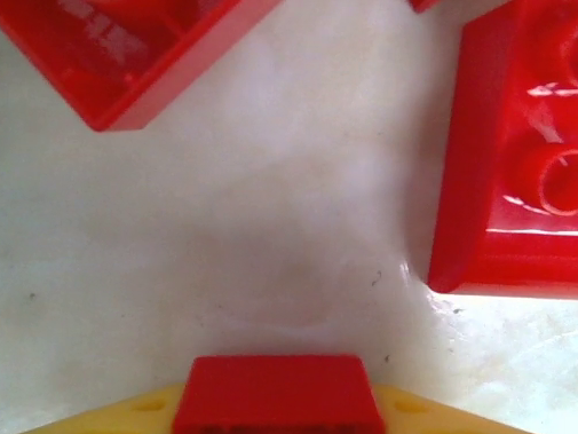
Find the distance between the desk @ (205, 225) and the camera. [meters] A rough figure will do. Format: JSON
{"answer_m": 0.08}
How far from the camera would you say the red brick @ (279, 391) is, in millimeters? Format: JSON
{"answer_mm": 73}
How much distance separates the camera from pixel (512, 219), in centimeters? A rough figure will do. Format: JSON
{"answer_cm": 7}
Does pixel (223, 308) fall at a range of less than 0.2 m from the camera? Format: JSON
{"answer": true}
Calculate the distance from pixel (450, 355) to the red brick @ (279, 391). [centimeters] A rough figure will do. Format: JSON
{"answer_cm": 4}
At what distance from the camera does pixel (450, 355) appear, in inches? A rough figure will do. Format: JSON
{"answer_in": 4}
